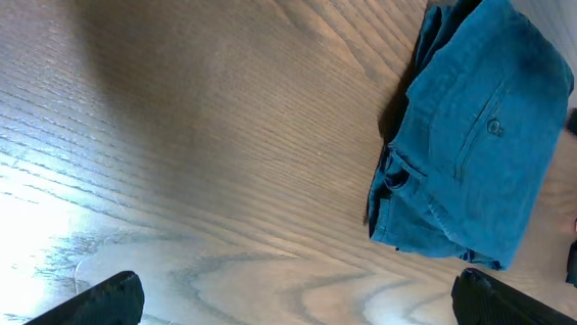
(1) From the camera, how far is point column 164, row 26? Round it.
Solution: 9 inches, roughly.
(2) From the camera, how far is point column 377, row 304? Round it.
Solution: 15 inches, roughly.
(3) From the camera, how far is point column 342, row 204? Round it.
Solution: 13 inches, roughly.
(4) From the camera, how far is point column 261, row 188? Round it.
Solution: 11 inches, roughly.
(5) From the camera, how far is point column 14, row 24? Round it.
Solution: 7 inches, roughly.
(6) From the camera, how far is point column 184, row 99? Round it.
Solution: 9 inches, roughly.
